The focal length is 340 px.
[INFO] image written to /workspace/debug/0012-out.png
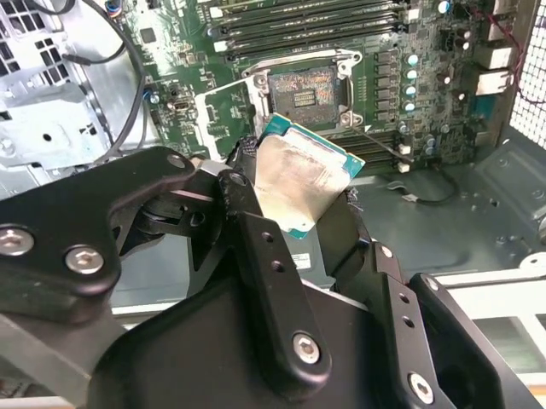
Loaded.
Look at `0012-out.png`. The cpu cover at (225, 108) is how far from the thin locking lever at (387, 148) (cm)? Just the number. 15.9
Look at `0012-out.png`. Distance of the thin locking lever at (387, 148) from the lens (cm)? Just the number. 32.6
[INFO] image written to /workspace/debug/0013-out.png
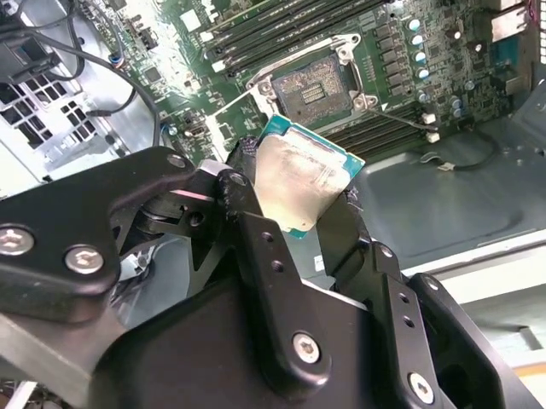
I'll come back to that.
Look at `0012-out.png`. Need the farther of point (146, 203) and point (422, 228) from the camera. point (422, 228)
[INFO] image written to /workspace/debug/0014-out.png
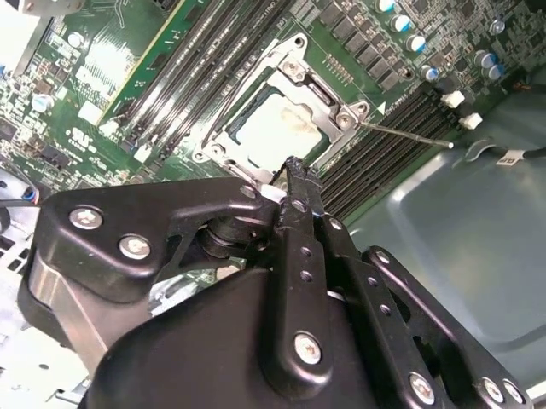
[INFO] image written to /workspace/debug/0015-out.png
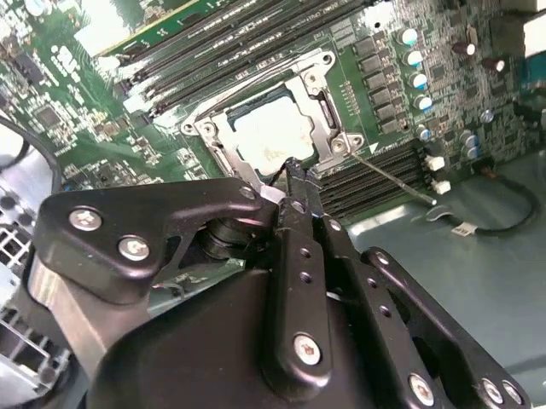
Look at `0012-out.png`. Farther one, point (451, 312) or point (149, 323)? point (451, 312)
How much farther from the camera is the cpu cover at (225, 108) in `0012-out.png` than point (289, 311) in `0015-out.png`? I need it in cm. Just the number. 24.2
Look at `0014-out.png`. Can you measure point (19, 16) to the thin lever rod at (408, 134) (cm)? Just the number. 22.9
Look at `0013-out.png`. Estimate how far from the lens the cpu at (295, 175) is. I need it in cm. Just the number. 14.4
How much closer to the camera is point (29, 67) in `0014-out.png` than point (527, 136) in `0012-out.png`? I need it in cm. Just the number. 6.4
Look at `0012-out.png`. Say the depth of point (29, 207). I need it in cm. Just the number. 6.4
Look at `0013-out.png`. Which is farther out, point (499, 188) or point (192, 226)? point (499, 188)
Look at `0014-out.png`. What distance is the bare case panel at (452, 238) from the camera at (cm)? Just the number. 18.8
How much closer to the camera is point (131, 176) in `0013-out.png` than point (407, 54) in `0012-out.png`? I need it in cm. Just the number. 19.3
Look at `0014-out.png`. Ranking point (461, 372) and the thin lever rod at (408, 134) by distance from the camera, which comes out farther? thin lever rod at (408, 134)
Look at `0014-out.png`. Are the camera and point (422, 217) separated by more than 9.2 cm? Yes
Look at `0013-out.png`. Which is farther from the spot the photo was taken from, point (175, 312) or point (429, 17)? point (429, 17)
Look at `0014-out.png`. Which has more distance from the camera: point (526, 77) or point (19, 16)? point (526, 77)
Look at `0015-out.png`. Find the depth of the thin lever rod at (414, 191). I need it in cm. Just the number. 24.2
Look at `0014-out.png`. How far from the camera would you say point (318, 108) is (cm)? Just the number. 20.4
